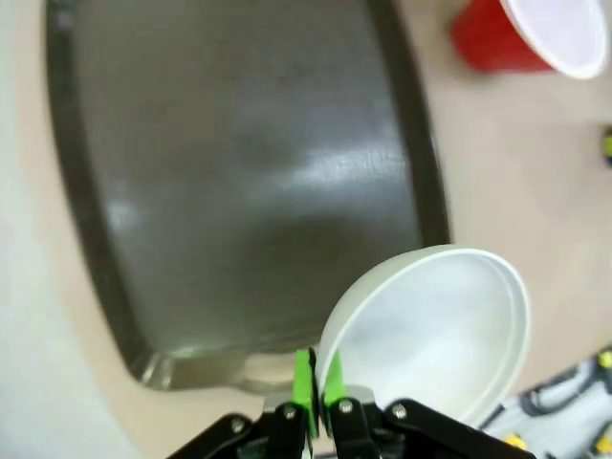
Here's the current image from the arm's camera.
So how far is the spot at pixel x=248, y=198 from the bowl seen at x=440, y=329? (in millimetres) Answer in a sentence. From the spot at pixel x=248, y=198 to the bowl seen at x=440, y=329 it is 163mm.
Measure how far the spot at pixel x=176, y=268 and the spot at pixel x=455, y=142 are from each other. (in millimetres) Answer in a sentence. The actual distance between the spot at pixel x=176, y=268 and the spot at pixel x=455, y=142 is close to 256mm.
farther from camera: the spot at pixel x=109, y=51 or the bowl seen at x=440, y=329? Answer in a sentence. Between the spot at pixel x=109, y=51 and the bowl seen at x=440, y=329, the greater distance from the camera belongs to the spot at pixel x=109, y=51.
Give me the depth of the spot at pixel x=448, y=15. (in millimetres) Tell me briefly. The spot at pixel x=448, y=15 is at a depth of 244mm.
